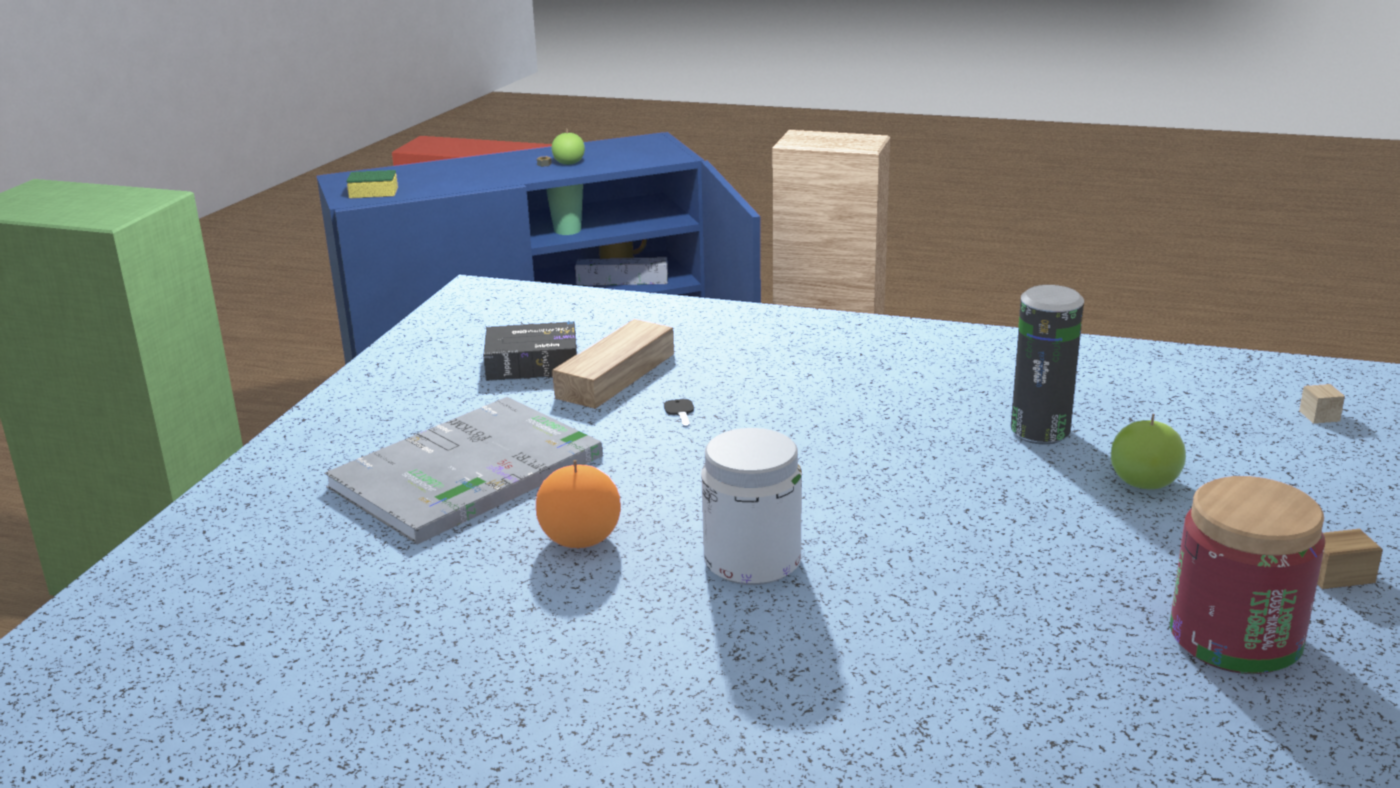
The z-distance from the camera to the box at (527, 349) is 138.0 centimetres.
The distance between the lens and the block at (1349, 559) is 101.7 centimetres.
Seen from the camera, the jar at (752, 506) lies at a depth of 101.4 centimetres.
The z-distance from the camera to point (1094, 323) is 371.3 centimetres.
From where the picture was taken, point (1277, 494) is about 93.7 centimetres away.
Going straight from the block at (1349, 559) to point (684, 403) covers 58.7 centimetres.
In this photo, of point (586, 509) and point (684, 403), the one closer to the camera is point (586, 509).
